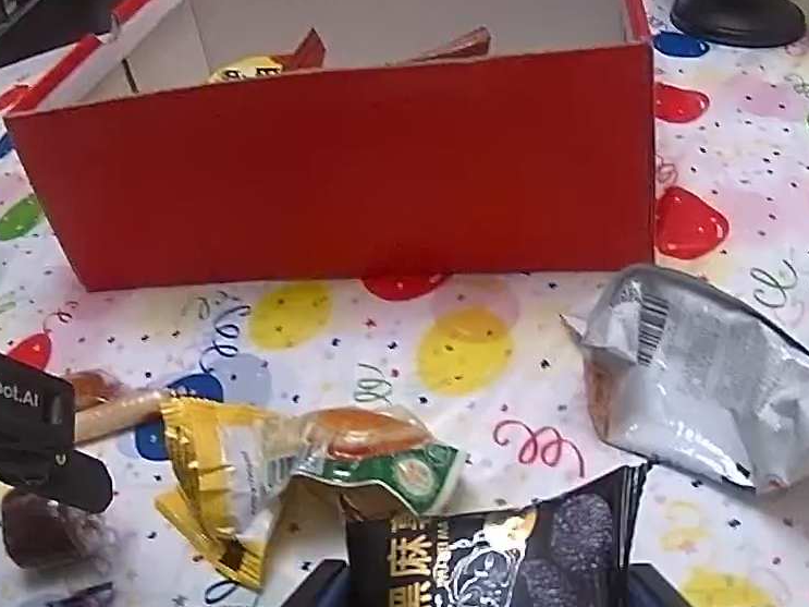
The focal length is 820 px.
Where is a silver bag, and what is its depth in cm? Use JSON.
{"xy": [724, 388], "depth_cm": 26.6}
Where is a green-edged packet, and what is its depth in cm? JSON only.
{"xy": [376, 456], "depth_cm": 24.8}
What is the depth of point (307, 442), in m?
0.251
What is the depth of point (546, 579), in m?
0.128
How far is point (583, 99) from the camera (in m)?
0.275
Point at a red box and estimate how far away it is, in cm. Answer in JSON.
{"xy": [355, 172], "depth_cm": 30.9}
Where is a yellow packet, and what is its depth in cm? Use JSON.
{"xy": [229, 465], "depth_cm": 25.1}
